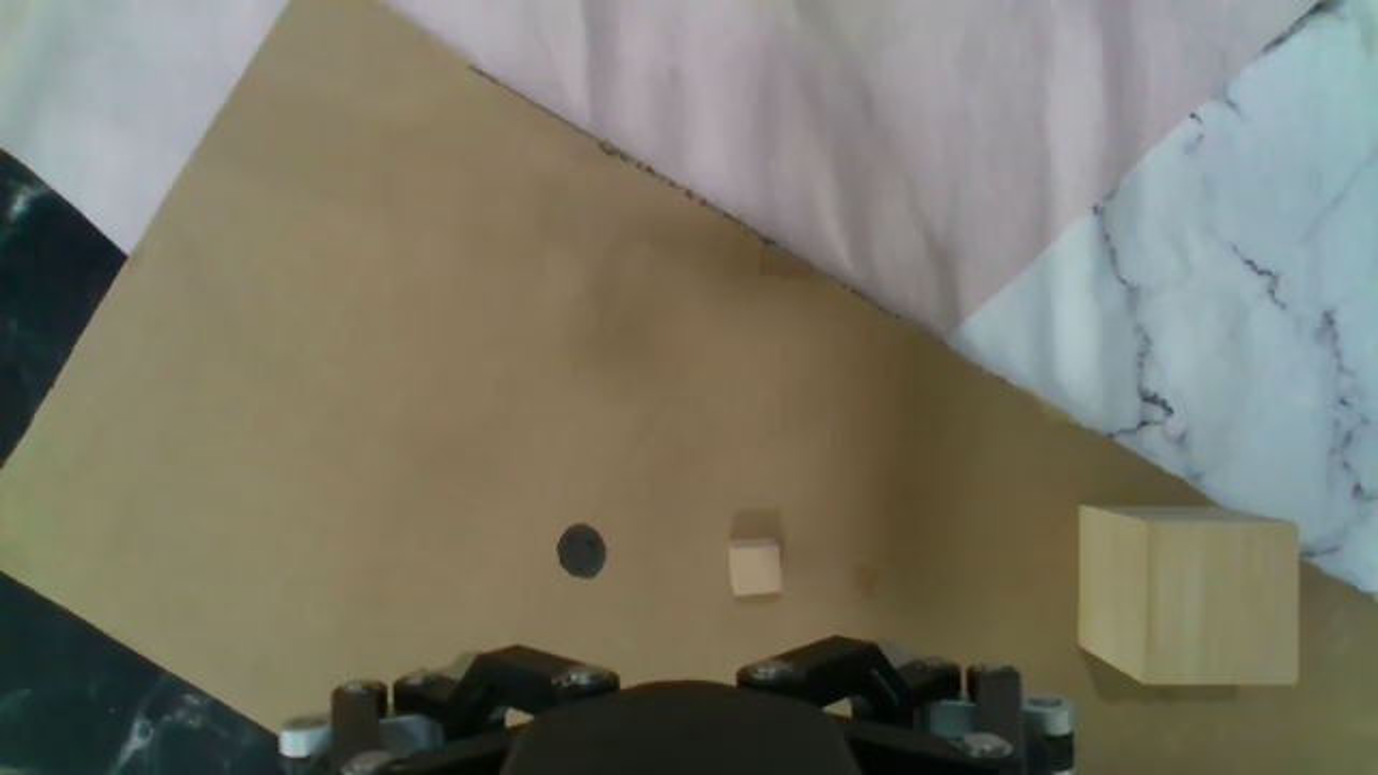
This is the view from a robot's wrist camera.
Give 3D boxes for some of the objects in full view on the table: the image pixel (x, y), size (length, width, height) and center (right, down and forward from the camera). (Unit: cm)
1. small wooden cube: [1168, 595], [6.3, 6.2, 6.1], [19.4, 7.8, 39.1] cm

